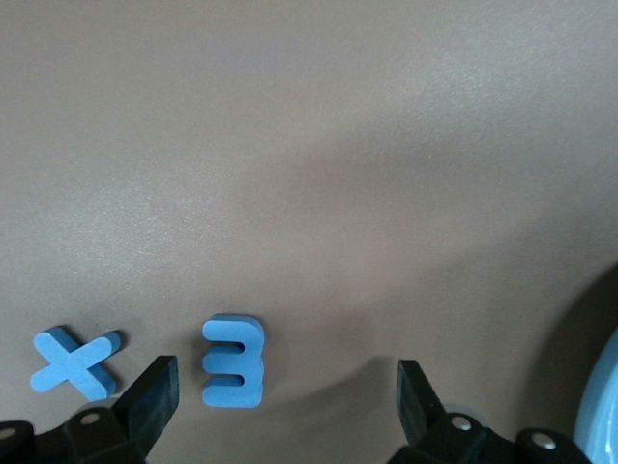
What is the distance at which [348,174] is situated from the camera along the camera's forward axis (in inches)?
5.87

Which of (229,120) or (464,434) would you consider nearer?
(464,434)

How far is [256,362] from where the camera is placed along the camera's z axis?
0.149 metres

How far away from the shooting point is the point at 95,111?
148 mm

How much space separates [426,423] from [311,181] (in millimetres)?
93

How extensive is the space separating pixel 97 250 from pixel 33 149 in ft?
0.155

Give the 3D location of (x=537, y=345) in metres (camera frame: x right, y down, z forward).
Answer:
(0.096, 0.048, 0.155)

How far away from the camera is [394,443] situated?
0.525ft

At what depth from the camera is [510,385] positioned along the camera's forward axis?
0.157 m

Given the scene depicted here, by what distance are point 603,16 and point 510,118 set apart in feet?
0.163

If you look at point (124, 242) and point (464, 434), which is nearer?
point (464, 434)

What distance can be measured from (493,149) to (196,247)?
0.125 m

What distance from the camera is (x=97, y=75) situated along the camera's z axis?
146 mm

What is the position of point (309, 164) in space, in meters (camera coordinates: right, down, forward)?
(0.000, -0.027, 0.149)

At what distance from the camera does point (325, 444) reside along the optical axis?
0.526 feet

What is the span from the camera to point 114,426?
10.2 centimetres

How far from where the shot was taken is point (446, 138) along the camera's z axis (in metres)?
0.147

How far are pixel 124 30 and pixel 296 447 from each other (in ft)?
0.604

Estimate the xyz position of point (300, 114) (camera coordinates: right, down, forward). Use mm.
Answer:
(-3, -46, 147)

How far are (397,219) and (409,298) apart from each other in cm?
3.3
